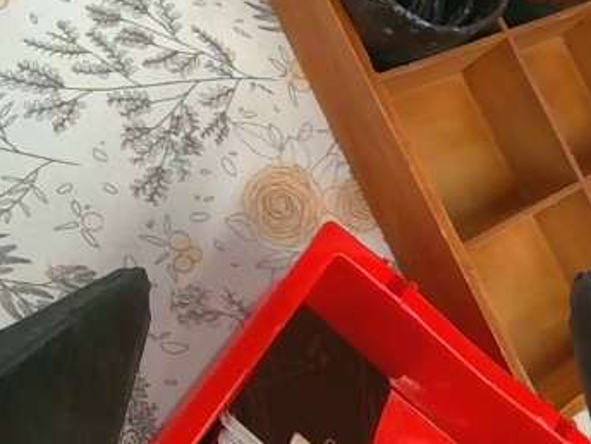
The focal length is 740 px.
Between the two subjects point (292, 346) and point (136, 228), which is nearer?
point (292, 346)

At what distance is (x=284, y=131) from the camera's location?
35.7cm

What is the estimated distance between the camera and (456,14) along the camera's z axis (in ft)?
1.135

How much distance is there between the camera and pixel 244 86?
13.99 inches

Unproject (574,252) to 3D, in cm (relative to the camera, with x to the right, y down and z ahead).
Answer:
(14.7, 1.6, 37.6)

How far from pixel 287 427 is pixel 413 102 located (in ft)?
0.628

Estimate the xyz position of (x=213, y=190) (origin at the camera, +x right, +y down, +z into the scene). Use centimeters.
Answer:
(-3.6, -1.5, 33.8)

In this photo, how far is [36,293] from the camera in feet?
0.995

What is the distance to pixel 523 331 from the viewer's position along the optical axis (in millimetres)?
373

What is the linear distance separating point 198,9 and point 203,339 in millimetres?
156

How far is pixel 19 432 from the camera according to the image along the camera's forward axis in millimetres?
100

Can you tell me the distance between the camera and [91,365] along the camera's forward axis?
0.406ft

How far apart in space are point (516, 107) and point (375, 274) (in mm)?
156

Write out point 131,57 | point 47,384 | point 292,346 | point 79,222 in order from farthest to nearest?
1. point 131,57
2. point 79,222
3. point 292,346
4. point 47,384

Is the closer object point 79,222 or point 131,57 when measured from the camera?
point 79,222

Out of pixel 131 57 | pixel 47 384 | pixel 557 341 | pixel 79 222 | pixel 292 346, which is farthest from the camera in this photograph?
pixel 557 341

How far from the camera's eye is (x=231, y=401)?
0.827ft

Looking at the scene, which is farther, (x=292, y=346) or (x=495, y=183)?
(x=495, y=183)

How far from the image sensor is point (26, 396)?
4.00 inches

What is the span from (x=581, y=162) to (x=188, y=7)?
23.4cm

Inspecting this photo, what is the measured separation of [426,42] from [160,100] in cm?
12.2

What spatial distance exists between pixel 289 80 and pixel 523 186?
0.452 ft

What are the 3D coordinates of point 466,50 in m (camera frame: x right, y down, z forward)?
(0.083, -0.083, 0.348)
